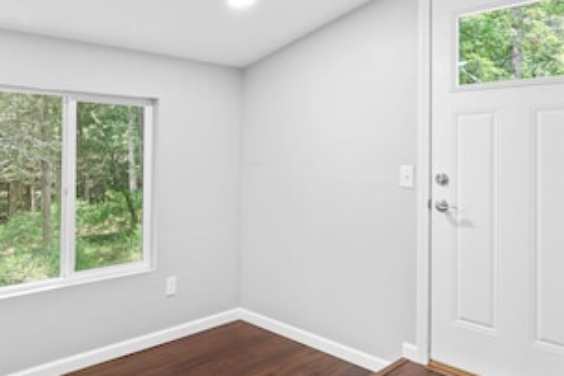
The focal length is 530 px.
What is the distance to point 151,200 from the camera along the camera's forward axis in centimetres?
344

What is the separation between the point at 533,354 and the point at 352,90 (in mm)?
1638

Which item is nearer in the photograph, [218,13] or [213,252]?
[218,13]

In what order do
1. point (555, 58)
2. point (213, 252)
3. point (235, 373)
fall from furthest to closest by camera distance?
point (213, 252) → point (235, 373) → point (555, 58)

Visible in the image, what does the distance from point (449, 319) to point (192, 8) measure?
2.12 m

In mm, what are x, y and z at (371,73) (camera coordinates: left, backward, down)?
(-507, -3188, -686)

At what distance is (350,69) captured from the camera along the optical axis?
3277 mm

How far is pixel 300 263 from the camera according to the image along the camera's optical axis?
11.9ft

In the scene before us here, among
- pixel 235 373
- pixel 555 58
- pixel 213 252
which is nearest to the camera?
pixel 555 58

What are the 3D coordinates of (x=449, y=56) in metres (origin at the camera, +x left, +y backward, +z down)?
(-0.85, -2.88, -0.70)

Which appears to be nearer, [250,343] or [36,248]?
[36,248]

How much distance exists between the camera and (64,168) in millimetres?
2942

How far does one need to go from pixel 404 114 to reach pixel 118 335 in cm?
214

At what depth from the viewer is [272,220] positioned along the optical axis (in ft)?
12.4

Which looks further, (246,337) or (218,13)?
(246,337)

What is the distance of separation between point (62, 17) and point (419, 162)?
2.04 meters

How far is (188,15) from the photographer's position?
2.82 meters

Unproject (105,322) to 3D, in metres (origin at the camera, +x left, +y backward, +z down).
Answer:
(1.08, -3.13, 0.81)

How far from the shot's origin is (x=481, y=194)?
2828mm

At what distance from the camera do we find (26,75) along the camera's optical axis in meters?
2.64

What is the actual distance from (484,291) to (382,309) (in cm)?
60

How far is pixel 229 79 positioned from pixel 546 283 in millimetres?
2304

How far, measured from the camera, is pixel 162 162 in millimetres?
3403
